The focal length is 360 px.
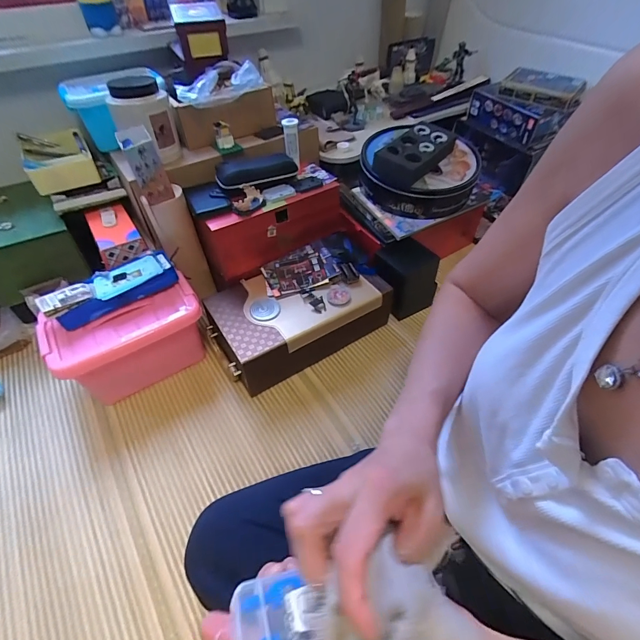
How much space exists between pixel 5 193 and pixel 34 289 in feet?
0.905

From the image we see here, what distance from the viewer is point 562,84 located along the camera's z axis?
85.6 centimetres

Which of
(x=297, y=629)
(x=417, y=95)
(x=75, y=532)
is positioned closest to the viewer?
(x=297, y=629)

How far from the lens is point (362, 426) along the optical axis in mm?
686

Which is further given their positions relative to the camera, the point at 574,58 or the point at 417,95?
the point at 574,58

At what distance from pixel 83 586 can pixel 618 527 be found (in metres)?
0.660

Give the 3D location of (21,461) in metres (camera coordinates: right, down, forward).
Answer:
(-0.519, 0.246, 0.631)

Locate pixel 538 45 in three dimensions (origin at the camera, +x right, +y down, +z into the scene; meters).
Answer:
(0.664, -0.833, 1.100)

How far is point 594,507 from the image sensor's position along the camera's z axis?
210 millimetres

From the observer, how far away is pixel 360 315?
73.3 centimetres

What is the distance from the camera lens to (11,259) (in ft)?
2.314

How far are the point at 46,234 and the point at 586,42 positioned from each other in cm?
157.5

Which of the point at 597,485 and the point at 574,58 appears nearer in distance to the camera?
the point at 597,485

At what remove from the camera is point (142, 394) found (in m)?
0.708

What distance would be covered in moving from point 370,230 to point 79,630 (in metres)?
0.812

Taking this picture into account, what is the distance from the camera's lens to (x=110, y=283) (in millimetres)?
665

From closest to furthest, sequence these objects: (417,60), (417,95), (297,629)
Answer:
1. (297,629)
2. (417,95)
3. (417,60)

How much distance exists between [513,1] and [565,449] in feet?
4.645

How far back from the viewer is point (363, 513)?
0.705 ft

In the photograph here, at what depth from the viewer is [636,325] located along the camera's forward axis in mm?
191

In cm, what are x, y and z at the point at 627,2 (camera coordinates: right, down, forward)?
(95.0, -98.0, 111.9)

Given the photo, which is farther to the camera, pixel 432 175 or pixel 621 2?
pixel 621 2

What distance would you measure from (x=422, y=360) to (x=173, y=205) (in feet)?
1.812
